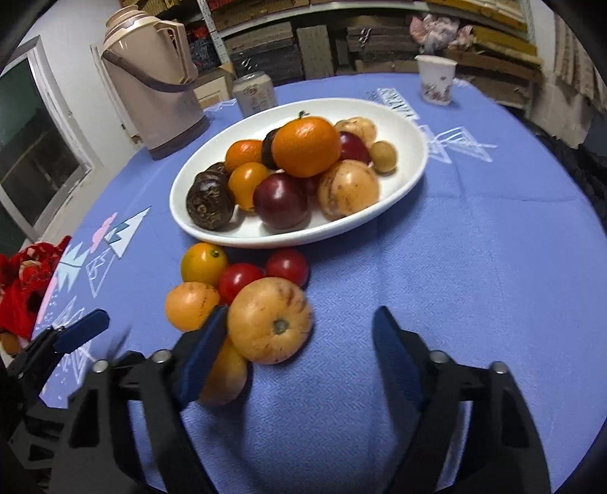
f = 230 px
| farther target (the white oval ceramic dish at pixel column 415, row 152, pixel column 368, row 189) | The white oval ceramic dish at pixel column 415, row 152 |
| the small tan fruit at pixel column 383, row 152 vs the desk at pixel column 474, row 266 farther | The small tan fruit |
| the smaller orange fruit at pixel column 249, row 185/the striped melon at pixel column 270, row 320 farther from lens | The smaller orange fruit |
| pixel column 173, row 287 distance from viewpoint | 178mm |
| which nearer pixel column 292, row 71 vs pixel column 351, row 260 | Pixel column 351, row 260 |
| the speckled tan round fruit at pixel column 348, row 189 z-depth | 138mm |
